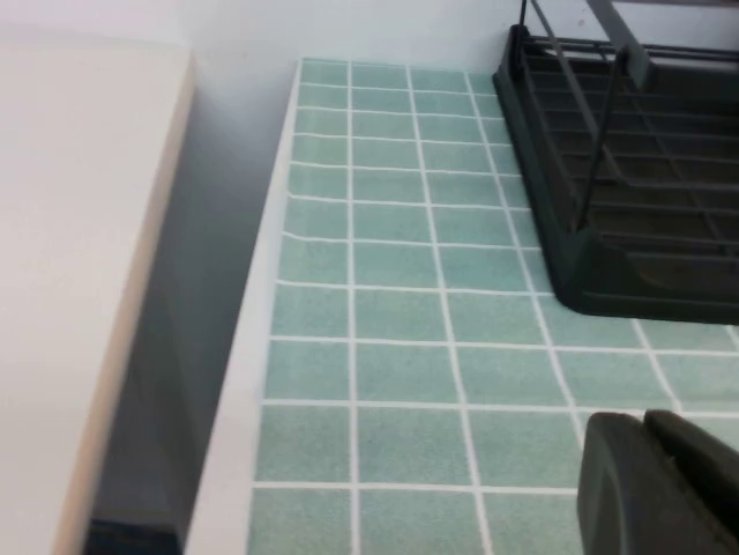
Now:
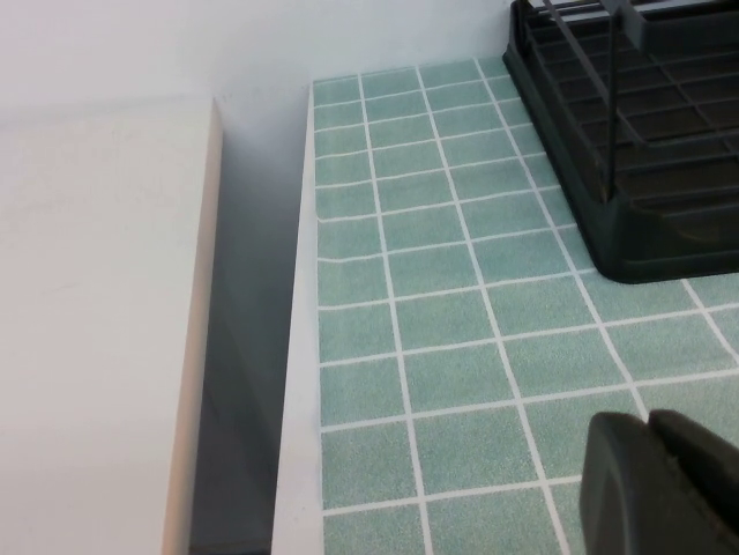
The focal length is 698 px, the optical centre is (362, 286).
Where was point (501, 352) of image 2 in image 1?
[453, 356]
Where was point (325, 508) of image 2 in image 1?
[255, 479]
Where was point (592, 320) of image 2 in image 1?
[543, 342]
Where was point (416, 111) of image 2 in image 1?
[401, 109]
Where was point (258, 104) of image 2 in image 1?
[242, 70]
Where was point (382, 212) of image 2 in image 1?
[354, 199]
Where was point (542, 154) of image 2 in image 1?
[517, 176]
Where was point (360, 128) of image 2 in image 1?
[344, 114]
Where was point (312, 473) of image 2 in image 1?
[247, 443]
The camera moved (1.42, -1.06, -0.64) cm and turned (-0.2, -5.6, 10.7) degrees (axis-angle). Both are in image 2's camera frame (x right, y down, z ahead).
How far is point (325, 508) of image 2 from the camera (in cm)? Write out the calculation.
Same point in image 1: (255, 479)
Lens distortion: small
Without the rotation = (255, 479) rotated by (0.2, 5.6, -10.7) degrees = (361, 485)
Disparity in x = 361 - 325 = 36 px
Pixels from centre = 361 - 362 = -1 px
Depth = (focal length × move right - pixels from centre × move ahead) / disparity = (698 × 1.42 - (-1) × (-0.64)) / 36 = (991.16 - 0.64) / 36 = 990.52 / 36 = 27.5 cm
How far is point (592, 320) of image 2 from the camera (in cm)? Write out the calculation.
Same point in image 1: (543, 342)
Lens distortion: small
Without the rotation = (543, 342) rotated by (0.2, 5.6, -10.7) degrees = (625, 299)
Disparity in x = 625 - 592 = 33 px
Pixels from centre = 625 - 362 = 263 px
Depth = (focal length × move right - pixels from centre × move ahead) / disparity = (698 × 1.42 - 263 × (-0.64)) / 33 = (991.16 - (-168.32)) / 33 = 1159.48 / 33 = 35.1 cm
